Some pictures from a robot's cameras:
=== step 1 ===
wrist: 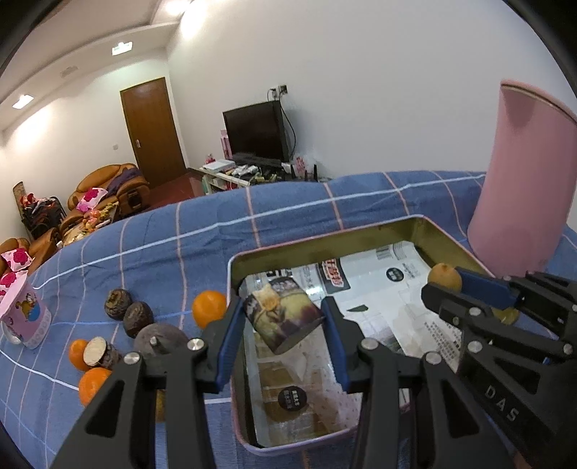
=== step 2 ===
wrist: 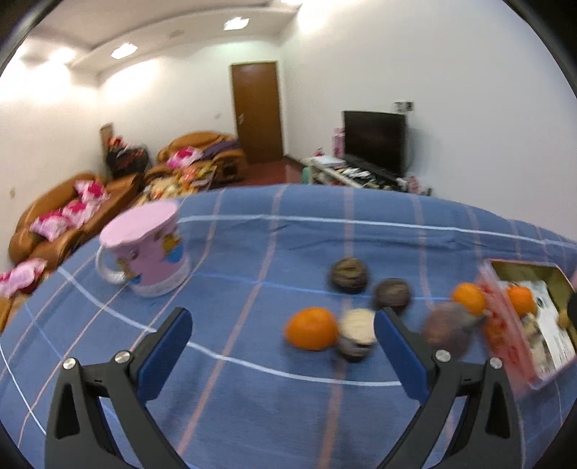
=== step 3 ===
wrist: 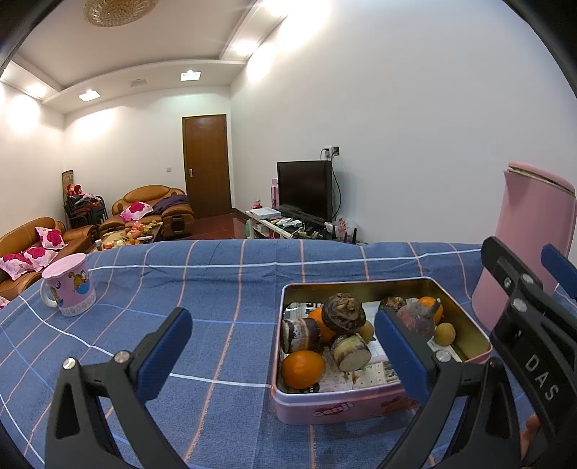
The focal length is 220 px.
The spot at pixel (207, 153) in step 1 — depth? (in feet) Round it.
9 feet
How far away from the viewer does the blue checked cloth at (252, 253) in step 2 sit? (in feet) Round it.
1 foot
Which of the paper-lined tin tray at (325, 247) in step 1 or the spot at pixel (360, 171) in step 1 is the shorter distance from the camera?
the paper-lined tin tray at (325, 247) in step 1
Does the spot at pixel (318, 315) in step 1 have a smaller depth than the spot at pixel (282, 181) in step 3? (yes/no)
yes
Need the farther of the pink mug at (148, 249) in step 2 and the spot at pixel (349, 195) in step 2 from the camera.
the spot at pixel (349, 195) in step 2
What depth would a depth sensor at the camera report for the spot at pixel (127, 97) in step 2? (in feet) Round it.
9 feet
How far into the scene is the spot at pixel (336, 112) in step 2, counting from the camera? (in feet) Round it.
7 feet
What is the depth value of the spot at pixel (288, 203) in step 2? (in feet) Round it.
1 foot
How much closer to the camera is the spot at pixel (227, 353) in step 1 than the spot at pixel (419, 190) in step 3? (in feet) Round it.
3 feet
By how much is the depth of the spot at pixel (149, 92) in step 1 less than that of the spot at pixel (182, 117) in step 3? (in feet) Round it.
2 feet
